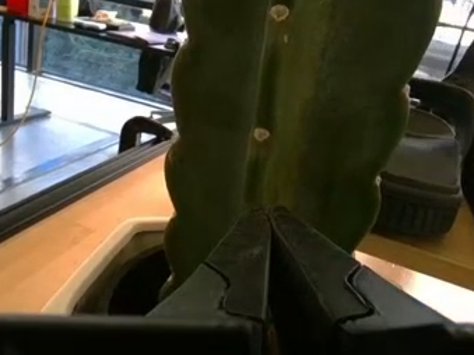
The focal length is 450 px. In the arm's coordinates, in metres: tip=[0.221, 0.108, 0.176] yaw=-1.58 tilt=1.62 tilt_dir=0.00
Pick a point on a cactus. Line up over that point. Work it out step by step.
Cactus: at (305, 46)
Where the gripper would land: below the picture
Gap right in the picture ≈ 0.005 m
Gap up in the picture ≈ 0.017 m
Picture right, in the arm's axes = (cos(yaw), sin(yaw)) = (cos(-1.58), sin(-1.58)) = (-0.009, -1.000)
Picture up, in the arm's axes = (-sin(yaw), cos(yaw)) = (1.000, -0.009)
Move = gap right * picture right + gap up * picture up = 0.005 * (-0.009, -1.000) + 0.017 * (1.000, -0.009) = (0.017, -0.005) m
New position = tip + move = (0.221, 0.108) + (0.017, -0.005) = (0.238, 0.103) m
Length of the move = sqrt(0.017^2 + (-0.005)^2) = 0.018 m
Lined up before the move (within 0.02 m)? 0.018 < 0.02, so yes
